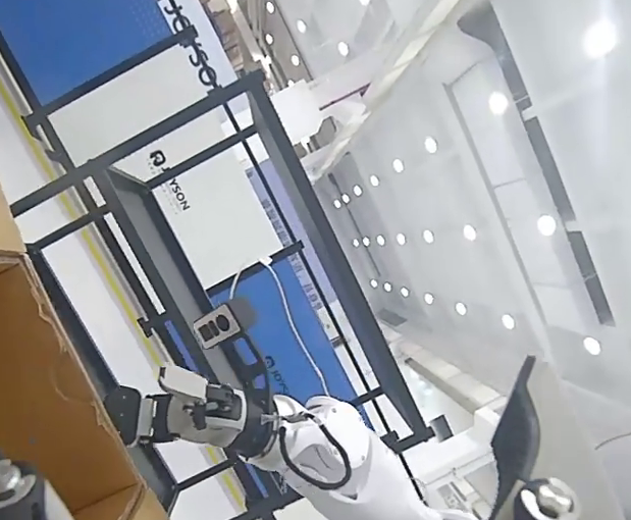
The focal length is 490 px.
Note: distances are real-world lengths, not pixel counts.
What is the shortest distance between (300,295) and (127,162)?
1.36 meters

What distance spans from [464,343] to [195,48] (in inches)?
220.78

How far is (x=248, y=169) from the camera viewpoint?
3.30 meters

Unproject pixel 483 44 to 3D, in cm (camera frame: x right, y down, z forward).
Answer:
(191.5, -243.9, 606.0)

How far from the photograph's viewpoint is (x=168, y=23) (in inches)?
121.71

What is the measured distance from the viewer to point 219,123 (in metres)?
3.14

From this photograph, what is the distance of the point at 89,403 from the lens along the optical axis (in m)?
0.41

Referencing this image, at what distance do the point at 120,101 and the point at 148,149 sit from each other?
13.01 inches

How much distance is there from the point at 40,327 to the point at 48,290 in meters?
0.96

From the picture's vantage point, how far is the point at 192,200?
3166 millimetres

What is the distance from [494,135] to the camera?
20.392ft

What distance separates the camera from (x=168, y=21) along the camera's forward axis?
3091 mm

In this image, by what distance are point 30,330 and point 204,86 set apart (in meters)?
3.00

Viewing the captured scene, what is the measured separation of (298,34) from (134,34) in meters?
4.36

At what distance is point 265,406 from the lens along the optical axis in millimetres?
479

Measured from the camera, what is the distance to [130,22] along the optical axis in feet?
10.06

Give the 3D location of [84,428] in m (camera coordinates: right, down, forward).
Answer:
(-0.207, 0.149, 0.407)

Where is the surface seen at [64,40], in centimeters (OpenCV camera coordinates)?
(-150.2, -131.5, 302.6)
